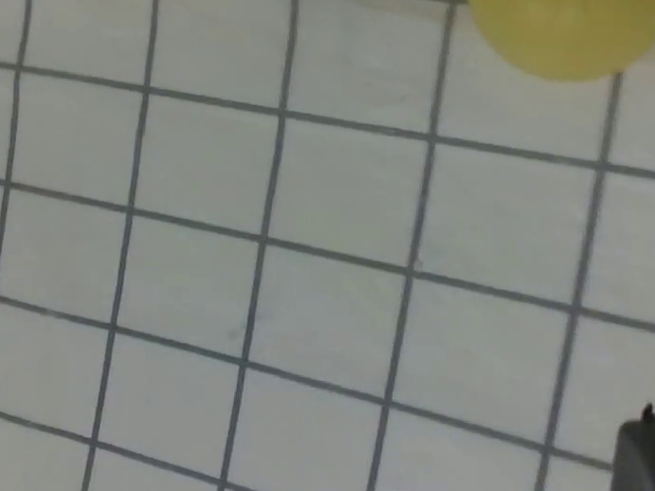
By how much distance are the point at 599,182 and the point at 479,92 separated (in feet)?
0.144

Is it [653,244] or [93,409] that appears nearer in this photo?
[653,244]

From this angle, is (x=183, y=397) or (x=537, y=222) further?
(x=183, y=397)

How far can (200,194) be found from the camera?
11.56 inches

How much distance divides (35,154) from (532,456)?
0.675 ft

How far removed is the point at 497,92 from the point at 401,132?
31mm

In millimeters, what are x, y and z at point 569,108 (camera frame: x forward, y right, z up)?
(246, 69, 39)

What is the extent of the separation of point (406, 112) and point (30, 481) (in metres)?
0.199

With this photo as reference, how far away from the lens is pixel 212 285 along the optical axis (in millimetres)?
293

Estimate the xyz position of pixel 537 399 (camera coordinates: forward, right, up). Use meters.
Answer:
(0.252, 0.062, -0.046)

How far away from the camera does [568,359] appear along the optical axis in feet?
0.816

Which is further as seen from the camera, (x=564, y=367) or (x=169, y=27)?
(x=169, y=27)

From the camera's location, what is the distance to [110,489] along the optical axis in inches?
12.32

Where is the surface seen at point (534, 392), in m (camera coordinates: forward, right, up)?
(0.253, 0.061, -0.044)

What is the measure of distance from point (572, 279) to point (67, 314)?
18.0cm

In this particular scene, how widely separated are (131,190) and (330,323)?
0.088 meters

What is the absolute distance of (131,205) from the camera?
30.5 cm

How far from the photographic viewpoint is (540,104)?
0.817 feet

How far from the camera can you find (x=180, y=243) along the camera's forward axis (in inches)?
11.71

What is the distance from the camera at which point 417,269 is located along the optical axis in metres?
0.265

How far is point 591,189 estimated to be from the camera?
24.4 cm
